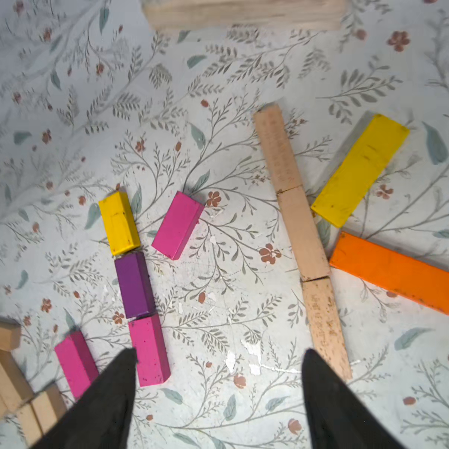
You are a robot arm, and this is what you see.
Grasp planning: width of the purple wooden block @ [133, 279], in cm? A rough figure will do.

3 cm

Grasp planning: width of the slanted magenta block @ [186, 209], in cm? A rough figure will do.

3 cm

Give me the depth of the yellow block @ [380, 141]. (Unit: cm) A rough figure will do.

21 cm

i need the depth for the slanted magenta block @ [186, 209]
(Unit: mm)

253 mm

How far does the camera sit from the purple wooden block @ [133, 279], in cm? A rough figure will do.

27 cm

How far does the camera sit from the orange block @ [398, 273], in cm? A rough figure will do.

20 cm

